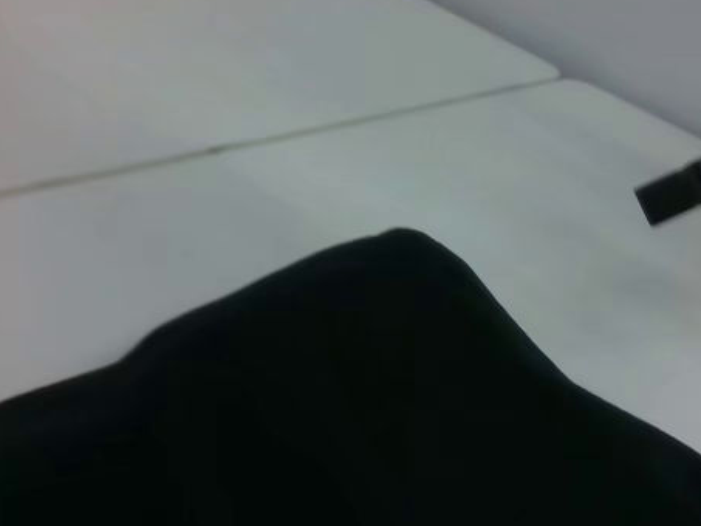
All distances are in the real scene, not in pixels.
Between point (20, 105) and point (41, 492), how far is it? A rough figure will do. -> Estimated: 27 cm.
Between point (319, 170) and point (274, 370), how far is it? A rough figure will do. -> Estimated: 20 cm.
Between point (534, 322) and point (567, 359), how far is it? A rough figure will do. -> Estimated: 3 cm.
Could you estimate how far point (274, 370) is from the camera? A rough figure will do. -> Approximately 34 cm.
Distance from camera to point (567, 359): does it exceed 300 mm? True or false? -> True.
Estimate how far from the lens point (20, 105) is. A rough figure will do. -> That's 47 cm.
